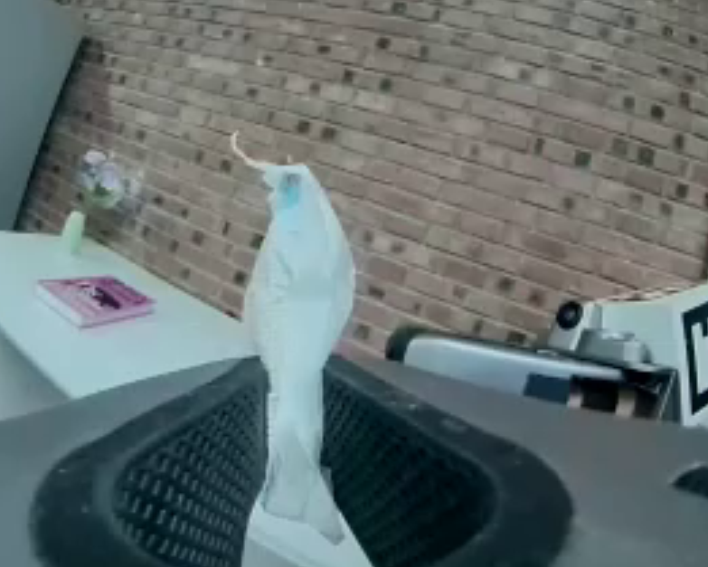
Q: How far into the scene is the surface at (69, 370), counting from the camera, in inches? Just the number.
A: 24.6
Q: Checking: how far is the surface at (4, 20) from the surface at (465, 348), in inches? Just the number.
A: 62.9
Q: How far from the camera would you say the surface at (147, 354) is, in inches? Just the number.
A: 31.8
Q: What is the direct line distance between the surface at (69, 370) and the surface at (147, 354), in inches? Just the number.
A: 7.6
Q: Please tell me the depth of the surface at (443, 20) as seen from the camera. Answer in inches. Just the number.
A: 39.9
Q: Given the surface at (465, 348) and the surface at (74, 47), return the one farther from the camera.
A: surface at (74, 47)
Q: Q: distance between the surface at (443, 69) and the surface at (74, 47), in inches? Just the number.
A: 54.4
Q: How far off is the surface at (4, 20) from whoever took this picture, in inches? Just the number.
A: 33.5
